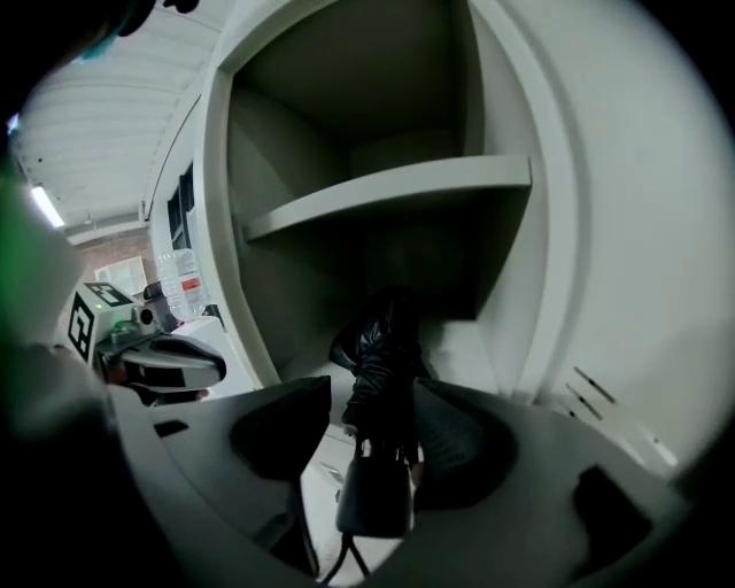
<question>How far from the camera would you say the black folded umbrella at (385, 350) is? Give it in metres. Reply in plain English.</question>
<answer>The black folded umbrella at (385, 350) appears at a camera distance of 0.14 metres.</answer>
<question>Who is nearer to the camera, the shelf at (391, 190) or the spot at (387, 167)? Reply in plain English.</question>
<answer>From the camera's viewpoint, the closer of the shelf at (391, 190) and the spot at (387, 167) is the shelf at (391, 190).</answer>
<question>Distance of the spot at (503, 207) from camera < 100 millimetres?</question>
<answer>no</answer>
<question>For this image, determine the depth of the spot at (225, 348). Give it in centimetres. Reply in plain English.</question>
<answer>The distance between the lens and the spot at (225, 348) is 108 centimetres.</answer>
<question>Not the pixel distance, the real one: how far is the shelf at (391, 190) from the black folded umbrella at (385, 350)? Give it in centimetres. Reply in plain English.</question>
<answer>As the crow flies, the shelf at (391, 190) to the black folded umbrella at (385, 350) is 13 centimetres.</answer>
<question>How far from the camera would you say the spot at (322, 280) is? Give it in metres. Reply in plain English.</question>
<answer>The z-distance from the camera to the spot at (322, 280) is 0.33 metres.</answer>
